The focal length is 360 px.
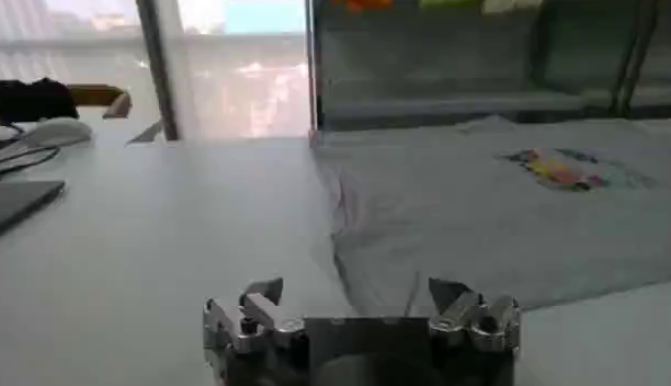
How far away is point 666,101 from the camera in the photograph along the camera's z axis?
127.6 centimetres

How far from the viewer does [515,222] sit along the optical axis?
357 millimetres

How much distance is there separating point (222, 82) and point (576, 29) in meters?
1.43

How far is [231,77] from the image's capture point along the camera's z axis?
1665mm

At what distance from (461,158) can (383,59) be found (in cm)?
106.5

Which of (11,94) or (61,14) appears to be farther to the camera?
(61,14)

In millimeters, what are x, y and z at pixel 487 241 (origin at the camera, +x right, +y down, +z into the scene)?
(137, 44, 325)

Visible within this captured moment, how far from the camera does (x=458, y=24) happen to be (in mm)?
1437

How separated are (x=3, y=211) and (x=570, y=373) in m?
0.51

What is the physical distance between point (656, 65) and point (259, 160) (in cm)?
189.8

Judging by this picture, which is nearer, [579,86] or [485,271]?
[485,271]

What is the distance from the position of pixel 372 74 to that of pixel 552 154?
106.3 cm

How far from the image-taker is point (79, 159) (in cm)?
55.0

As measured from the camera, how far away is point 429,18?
1.42 meters

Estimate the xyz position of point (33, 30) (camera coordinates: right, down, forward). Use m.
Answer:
(-1.313, -0.707, 1.571)

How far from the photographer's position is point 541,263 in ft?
0.96

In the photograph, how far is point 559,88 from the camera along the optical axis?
4.455 ft

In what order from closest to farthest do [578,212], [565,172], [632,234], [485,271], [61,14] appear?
[485,271], [632,234], [578,212], [565,172], [61,14]

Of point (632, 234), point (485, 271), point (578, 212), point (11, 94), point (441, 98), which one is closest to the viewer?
point (485, 271)

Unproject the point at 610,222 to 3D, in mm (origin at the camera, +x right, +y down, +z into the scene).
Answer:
(270, 29, 353)

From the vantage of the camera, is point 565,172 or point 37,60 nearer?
point 565,172

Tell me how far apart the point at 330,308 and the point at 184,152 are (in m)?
0.41

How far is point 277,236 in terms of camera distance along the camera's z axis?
34.2 cm
